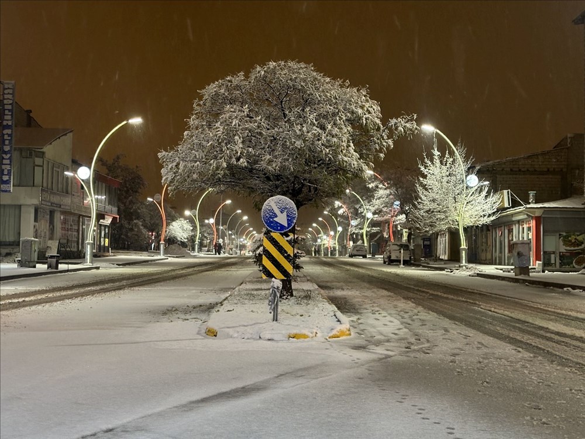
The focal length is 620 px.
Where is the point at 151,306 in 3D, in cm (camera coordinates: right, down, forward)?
(-335, 206, 1463)

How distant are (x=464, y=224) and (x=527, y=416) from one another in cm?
4169

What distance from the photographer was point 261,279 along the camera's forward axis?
24.7m

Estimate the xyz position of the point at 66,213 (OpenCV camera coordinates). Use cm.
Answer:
(-1864, -46, 5097)

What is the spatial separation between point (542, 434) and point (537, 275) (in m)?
29.1

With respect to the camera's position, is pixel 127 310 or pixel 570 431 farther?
pixel 127 310

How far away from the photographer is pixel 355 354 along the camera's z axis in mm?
8570

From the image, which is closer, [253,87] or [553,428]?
[553,428]

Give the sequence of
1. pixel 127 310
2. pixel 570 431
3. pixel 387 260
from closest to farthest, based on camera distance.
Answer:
pixel 570 431 < pixel 127 310 < pixel 387 260

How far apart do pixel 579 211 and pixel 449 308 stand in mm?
26390

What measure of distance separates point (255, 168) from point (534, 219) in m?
28.3

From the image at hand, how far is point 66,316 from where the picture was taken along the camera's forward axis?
484 inches

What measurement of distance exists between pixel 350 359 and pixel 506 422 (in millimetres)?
2999

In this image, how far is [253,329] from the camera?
10.2 m

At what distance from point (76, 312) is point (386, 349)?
287 inches

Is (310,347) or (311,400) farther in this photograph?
(310,347)

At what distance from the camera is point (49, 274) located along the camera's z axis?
28.8m

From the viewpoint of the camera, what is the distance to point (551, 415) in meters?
5.62

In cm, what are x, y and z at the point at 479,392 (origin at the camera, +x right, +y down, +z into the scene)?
(196, 181, 646)

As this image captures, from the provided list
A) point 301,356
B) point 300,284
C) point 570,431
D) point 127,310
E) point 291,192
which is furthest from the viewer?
point 300,284

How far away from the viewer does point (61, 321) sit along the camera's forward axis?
38.1ft

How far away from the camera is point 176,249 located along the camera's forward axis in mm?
74500

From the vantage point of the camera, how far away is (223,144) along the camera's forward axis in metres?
14.3
